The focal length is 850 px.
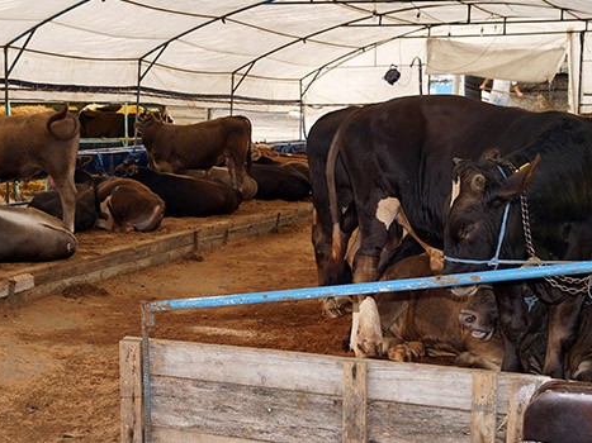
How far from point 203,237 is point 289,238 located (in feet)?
6.31

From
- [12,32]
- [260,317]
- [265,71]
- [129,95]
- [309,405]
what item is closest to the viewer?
[309,405]

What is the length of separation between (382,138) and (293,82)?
18.4 meters

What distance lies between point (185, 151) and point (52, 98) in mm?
2402

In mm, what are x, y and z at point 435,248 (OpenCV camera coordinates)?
(1043, 204, 6367)

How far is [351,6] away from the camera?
17.1 m

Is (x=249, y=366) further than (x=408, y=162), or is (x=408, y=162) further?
(x=408, y=162)

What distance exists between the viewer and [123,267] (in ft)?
31.8

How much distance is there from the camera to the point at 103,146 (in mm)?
16423

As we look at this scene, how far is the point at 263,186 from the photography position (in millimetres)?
15700

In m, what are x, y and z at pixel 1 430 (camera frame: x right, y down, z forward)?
(-1.72, 1.23, 4.90)

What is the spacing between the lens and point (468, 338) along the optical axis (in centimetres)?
569

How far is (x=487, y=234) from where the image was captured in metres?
4.54

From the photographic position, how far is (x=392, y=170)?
19.7 ft

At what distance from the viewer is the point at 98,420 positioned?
5.07 metres

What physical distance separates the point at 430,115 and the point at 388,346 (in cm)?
168

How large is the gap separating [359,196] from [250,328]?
1701mm

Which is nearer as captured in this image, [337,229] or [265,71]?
[337,229]

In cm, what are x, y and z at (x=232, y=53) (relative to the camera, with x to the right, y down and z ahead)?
(-139, -368, 1848)

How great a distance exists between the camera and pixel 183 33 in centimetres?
1558

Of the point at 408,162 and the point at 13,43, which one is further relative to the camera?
the point at 13,43

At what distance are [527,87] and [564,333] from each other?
2372 cm

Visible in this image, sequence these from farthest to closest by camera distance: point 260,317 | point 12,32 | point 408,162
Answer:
point 12,32
point 260,317
point 408,162
